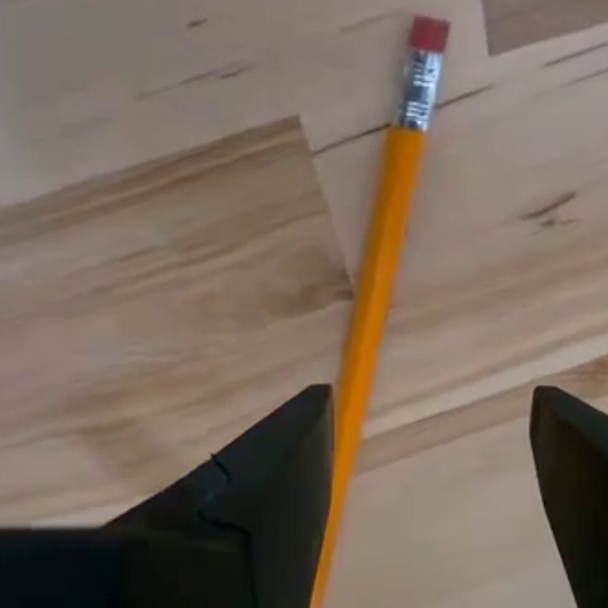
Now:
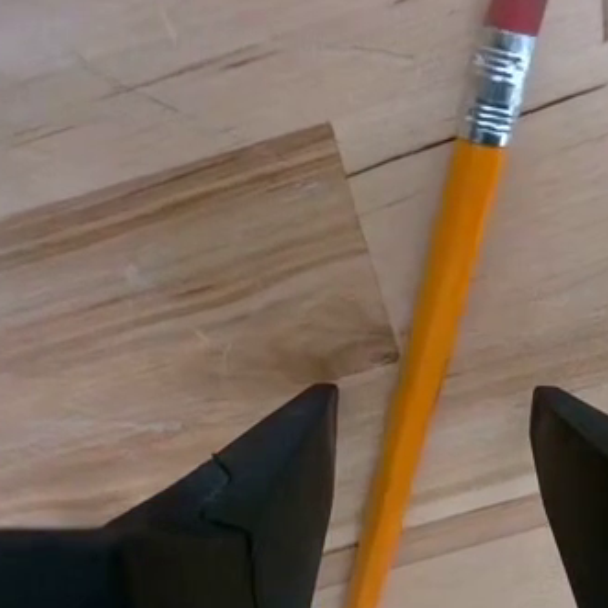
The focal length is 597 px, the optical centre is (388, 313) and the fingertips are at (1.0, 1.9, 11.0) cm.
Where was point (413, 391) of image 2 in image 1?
[366, 325]
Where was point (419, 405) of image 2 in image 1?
[371, 336]
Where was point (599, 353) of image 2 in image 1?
[503, 288]
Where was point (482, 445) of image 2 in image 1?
[421, 365]
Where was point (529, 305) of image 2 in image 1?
[448, 251]
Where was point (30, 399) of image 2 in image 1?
[64, 338]
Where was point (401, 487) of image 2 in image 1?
[358, 405]
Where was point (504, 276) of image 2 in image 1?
[428, 228]
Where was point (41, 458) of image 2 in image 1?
[68, 390]
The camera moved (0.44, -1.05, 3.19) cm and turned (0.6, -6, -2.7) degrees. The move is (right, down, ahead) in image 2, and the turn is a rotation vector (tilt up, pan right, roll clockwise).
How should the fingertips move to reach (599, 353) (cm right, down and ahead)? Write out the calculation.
In image 1: (503, 288)
Lens distortion: small
Corrected for the turn = (503, 288) rotated by (-0.6, 6, 2.7) degrees = (570, 301)
Shift in y = 301 − 353 = -52 px
Pixels from centre = 301 − 313 = -12 px
Depth = (focal length × move down − pixels from centre × move ahead) ÷ shift = (597 × (-1.05) − (-12) × 3.19) ÷ (-52) = (-626.85 − (-38.28)) ÷ (-52) = -588.57 ÷ (-52) = 11.3 cm
Right of the camera = (x − centre x) × depth ÷ focal length = (599 − 388) × 11.3 ÷ 597 = 4.0 cm
Down from the camera = (y − centre y) × depth ÷ focal length = (353 − 313) × 11.3 ÷ 597 = 0.8 cm
From the fingertips = (right, down, depth) − fingertips = (4.0, 0.8, 11.3) − (1.0, 1.9, 11.0) = (3.0, -1.1, 0.3) cm
Between the fingers? maybe
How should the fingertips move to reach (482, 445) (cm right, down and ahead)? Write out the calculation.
In image 1: (421, 365)
Lens distortion: small
Corrected for the turn = (421, 365) rotated by (-0.6, 6, 2.7) degrees = (482, 375)
Shift in y = 375 − 445 = -70 px
Pixels from centre = 375 − 313 = 62 px
Depth = (focal length × move down − pixels from centre × move ahead) ÷ shift = (597 × (-1.05) − 62 × 3.19) ÷ (-70) = (-626.85 − 197.78) ÷ (-70) = -824.63 ÷ (-70) = 11.8 cm
Right of the camera = (x − centre x) × depth ÷ focal length = (482 − 388) × 11.8 ÷ 597 = 1.9 cm
Down from the camera = (y − centre y) × depth ÷ focal length = (445 − 313) × 11.8 ÷ 597 = 2.6 cm
From the fingertips = (right, down, depth) − fingertips = (1.9, 2.6, 11.8) − (1.0, 1.9, 11.0) = (0.9, 0.7, 0.8) cm
Between the fingers? maybe
